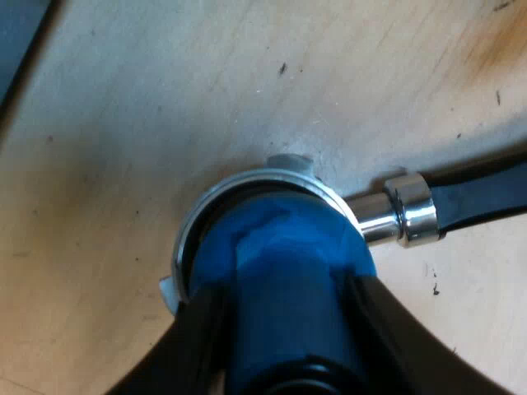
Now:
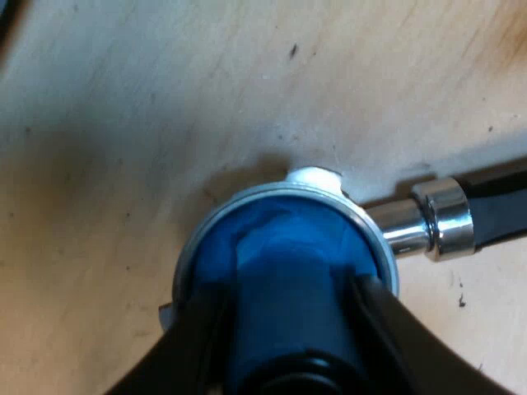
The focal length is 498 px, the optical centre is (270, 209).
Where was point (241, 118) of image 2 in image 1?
[237, 128]
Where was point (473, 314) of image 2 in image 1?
[446, 302]
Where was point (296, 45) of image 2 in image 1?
[285, 64]
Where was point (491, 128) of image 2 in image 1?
[459, 135]
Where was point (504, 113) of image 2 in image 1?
[471, 122]
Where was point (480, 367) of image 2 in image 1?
[454, 350]
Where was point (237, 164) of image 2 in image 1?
[233, 168]
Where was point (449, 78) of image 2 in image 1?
[420, 92]
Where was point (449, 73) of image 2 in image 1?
[420, 87]
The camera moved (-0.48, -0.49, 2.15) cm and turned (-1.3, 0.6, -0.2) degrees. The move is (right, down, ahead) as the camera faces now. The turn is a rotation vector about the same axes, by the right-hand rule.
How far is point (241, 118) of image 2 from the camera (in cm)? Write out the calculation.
In image 1: (237, 128)
Lens distortion: small
Corrected for the turn = (237, 128) rotated by (1.3, -0.6, 0.2) degrees = (232, 116)
Parallax in x = 232 - 241 = -9 px, too small to triangulate
Depth: about 16.3 cm
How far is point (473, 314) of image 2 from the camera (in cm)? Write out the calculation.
In image 1: (446, 302)
Lens distortion: small
Corrected for the turn = (446, 302) rotated by (1.3, -0.6, 0.2) degrees = (439, 291)
Parallax in x = 439 - 473 = -34 px
Pixels from centre = 439 - 270 = 169 px
Depth = (focal length * move right - pixels from centre * move ahead) / parallax = (498 * (-0.48) - 169 * 2.15) / (-34) = (-239.04 - 363.35) / (-34) = -602.39 / (-34) = 17.7 cm
